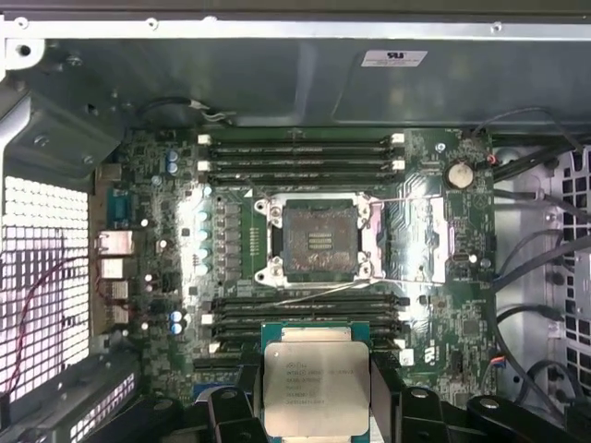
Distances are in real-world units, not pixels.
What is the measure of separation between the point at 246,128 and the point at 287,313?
0.496ft

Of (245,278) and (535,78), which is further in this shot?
(245,278)

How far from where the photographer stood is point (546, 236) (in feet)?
1.025

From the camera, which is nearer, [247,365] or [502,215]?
[247,365]

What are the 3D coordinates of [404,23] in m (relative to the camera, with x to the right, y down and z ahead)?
(0.044, -0.082, 0.146)

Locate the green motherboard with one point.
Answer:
(443, 232)

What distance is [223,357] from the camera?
11.31 inches

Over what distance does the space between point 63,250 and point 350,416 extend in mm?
193

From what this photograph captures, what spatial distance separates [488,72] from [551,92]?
0.212 feet

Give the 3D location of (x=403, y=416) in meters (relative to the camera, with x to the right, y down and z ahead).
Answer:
(0.029, 0.051, 0.097)

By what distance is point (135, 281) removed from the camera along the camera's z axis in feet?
0.937

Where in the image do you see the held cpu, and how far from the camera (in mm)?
(316,386), 144 mm

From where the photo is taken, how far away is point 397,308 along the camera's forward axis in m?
0.282

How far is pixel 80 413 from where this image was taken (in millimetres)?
200

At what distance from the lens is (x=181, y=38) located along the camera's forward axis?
14.4 cm

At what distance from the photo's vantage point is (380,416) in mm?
124

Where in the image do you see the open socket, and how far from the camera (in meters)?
(320, 240), 0.291 meters

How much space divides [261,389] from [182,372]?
0.174 m

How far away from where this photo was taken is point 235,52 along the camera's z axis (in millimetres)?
183

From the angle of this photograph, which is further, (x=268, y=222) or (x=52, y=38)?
(x=268, y=222)
